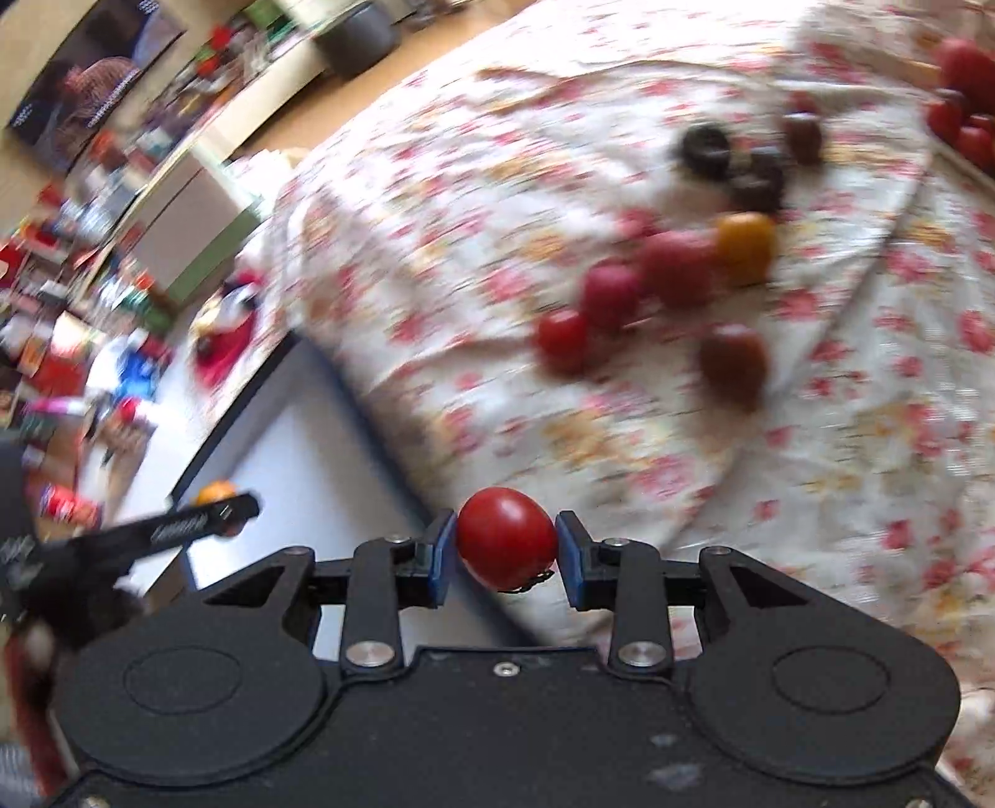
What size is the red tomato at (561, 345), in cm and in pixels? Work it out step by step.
Actual size ≈ 3.3 cm
Edges: (561, 308), (561, 373)
Size in the image = 373 − 308 = 65 px
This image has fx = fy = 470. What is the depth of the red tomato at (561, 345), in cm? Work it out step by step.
Depth = focal length × actual size ÷ size in the image = 470 × 3.3 ÷ 65 = 23.9 cm
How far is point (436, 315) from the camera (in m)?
0.280
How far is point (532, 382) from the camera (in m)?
0.239
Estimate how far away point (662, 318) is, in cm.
23.2
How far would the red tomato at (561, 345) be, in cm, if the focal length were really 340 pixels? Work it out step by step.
Depth = focal length × actual size ÷ size in the image = 340 × 3.3 ÷ 65 = 17.3 cm
